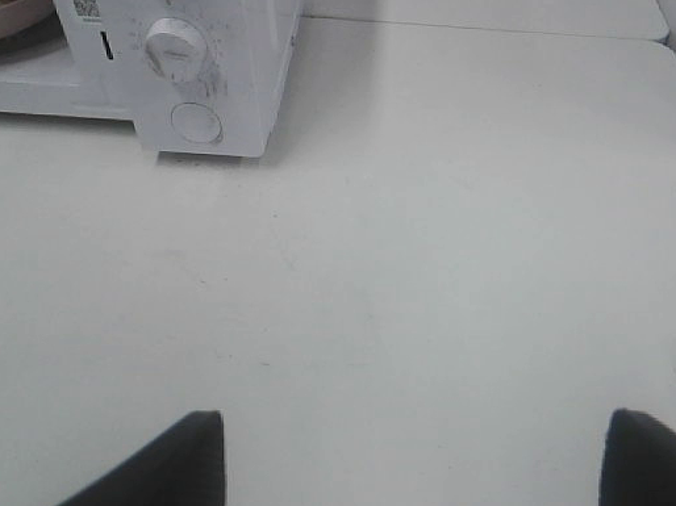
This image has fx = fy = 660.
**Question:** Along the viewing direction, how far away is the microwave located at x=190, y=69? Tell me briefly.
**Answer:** Maybe 16.9in.

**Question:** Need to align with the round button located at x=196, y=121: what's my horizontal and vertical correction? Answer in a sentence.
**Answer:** Move 6.0in to the left and 0.5in up.

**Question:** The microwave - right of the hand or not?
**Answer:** nope

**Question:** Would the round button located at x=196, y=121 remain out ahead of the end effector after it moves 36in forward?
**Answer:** nope

